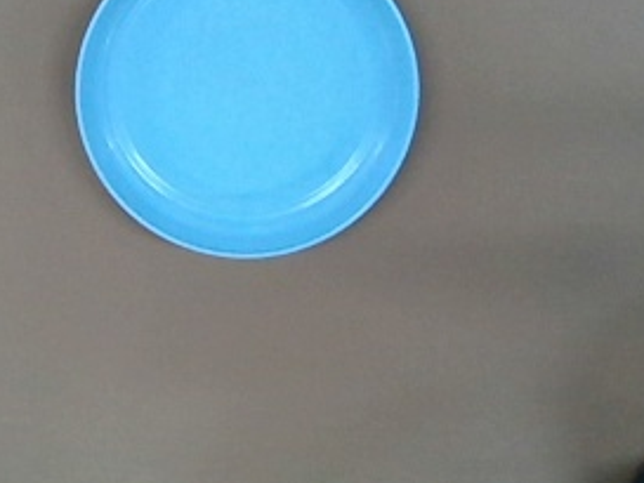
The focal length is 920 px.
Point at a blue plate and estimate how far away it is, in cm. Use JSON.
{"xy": [246, 74], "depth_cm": 54.2}
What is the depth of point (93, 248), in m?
0.589
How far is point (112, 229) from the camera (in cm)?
58.5
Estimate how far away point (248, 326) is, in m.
0.606
